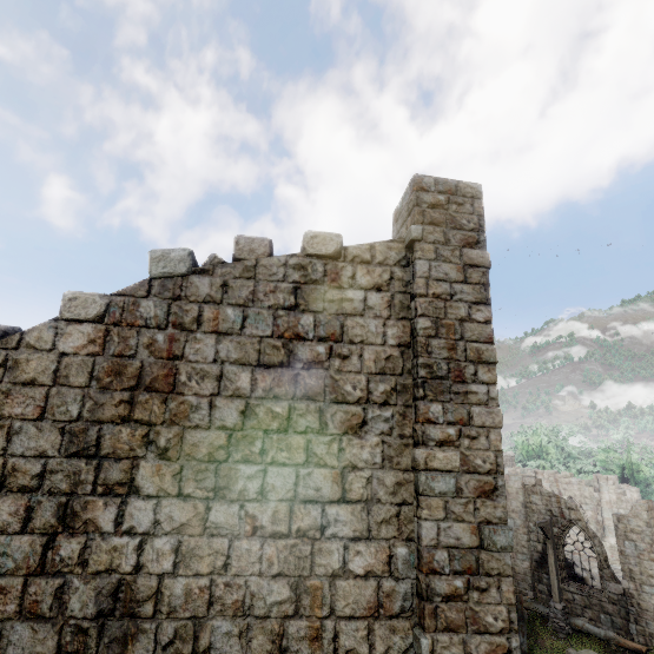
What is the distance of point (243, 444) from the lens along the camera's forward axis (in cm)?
543

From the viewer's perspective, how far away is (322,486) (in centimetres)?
544

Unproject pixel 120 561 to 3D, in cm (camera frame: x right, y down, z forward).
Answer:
(-270, 307, 481)

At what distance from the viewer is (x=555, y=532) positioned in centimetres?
1979

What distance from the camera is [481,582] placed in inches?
202

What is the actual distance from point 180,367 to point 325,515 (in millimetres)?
3030

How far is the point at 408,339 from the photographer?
6.24 meters

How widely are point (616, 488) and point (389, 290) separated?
113 feet

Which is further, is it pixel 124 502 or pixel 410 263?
pixel 410 263

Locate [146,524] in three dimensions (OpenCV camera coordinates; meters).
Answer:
(-2.43, 2.67, 4.97)

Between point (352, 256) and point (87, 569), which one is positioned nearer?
point (87, 569)

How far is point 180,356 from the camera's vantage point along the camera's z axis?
18.5 ft

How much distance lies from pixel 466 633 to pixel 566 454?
49.9 meters

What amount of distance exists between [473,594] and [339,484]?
2.24 metres

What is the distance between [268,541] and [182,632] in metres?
1.45

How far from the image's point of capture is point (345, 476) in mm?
5527

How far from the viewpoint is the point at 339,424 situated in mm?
5717

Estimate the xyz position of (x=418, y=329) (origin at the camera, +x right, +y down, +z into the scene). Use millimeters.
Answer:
(1455, 39, 6030)

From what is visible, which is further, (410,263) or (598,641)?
(598,641)

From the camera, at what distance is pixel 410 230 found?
255 inches

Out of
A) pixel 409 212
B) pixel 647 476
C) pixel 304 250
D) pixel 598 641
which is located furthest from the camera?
pixel 647 476

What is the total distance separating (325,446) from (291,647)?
2550mm

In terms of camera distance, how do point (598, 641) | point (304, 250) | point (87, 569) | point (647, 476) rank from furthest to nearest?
point (647, 476) > point (598, 641) > point (304, 250) > point (87, 569)
